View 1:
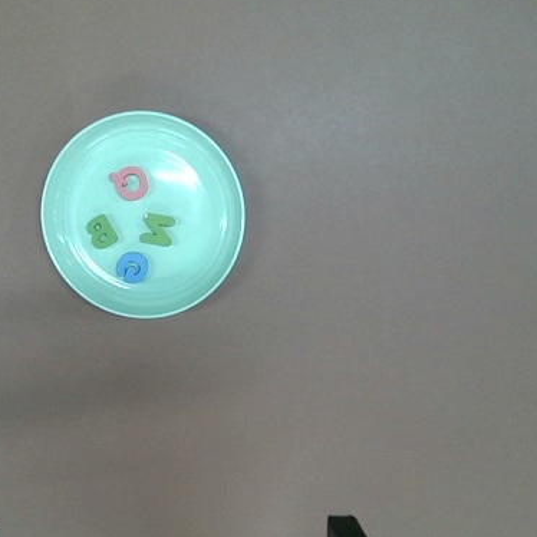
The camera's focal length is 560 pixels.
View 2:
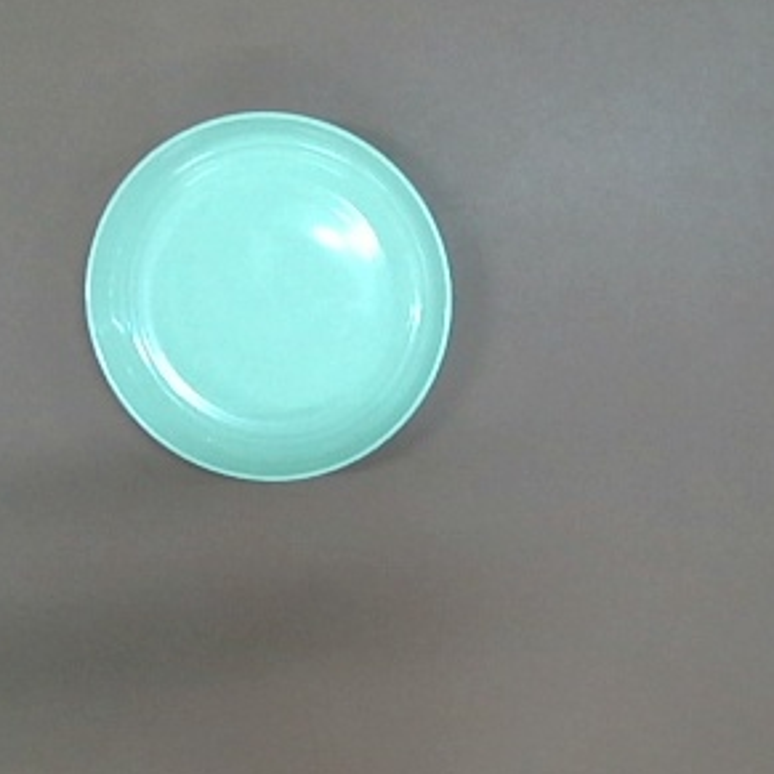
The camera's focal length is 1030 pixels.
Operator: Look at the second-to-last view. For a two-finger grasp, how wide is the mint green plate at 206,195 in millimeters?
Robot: 198 mm
